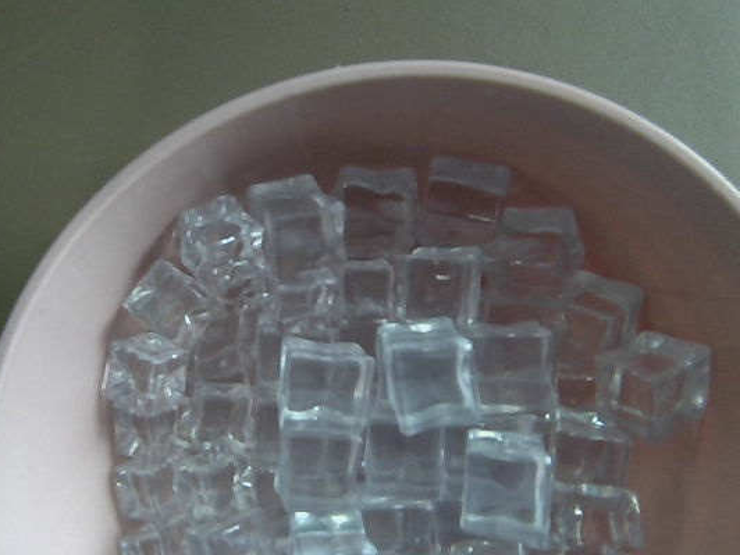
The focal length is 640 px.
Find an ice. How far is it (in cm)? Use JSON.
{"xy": [654, 379], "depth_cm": 18.0}
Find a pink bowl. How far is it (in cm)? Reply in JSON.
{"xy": [658, 212], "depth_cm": 15.7}
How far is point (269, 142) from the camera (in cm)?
16.2
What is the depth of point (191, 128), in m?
0.138
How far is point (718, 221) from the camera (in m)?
0.145
